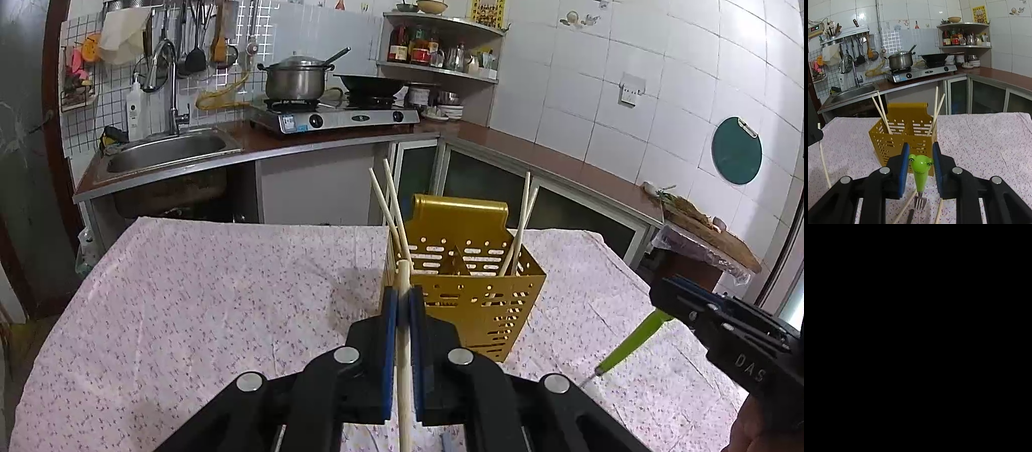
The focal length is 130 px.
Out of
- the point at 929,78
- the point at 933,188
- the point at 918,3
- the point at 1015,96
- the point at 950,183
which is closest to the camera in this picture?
the point at 950,183

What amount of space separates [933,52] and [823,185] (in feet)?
6.204

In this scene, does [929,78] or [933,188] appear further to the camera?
[929,78]

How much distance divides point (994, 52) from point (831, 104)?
201.3 centimetres

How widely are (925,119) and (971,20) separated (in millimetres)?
2049

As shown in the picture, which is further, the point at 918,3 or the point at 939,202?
the point at 918,3

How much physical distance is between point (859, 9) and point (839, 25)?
0.990 feet

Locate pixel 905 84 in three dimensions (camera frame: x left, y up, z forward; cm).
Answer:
(12.8, 24.0, 112.9)

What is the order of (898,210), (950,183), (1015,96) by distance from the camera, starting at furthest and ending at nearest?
(1015,96)
(898,210)
(950,183)

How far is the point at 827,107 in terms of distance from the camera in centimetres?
88.9

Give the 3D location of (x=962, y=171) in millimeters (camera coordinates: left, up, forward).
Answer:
(-27, -39, 76)

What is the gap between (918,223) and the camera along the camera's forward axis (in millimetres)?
196

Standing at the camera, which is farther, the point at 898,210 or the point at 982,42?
the point at 982,42

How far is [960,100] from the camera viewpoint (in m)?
1.489

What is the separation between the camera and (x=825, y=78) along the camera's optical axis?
114.4 cm

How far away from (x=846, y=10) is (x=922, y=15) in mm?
1018

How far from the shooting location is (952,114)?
1521 millimetres

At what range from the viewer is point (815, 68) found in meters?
1.115

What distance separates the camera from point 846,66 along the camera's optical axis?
1271 millimetres

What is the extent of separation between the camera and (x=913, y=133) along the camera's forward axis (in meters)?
0.355

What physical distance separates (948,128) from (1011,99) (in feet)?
2.797

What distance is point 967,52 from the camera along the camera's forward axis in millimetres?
1830

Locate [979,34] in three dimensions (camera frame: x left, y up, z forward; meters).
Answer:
(-0.850, 1.102, 1.488)
